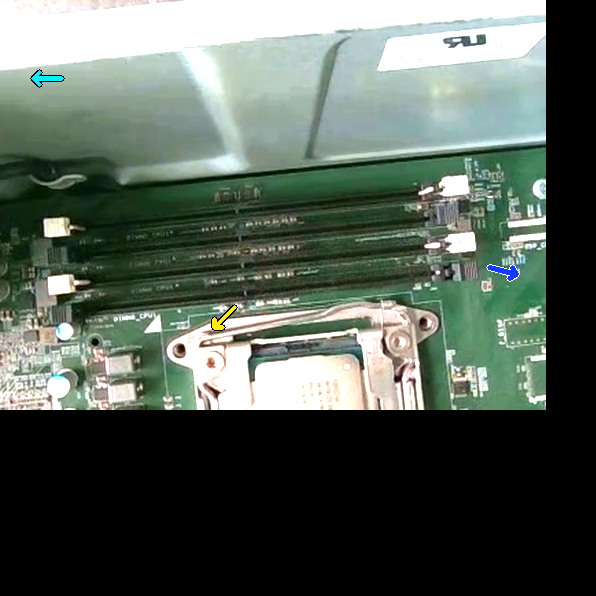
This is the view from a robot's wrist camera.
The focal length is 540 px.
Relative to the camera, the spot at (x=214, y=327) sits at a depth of 20.4 cm.
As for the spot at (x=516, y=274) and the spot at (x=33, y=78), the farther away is the spot at (x=516, y=274).
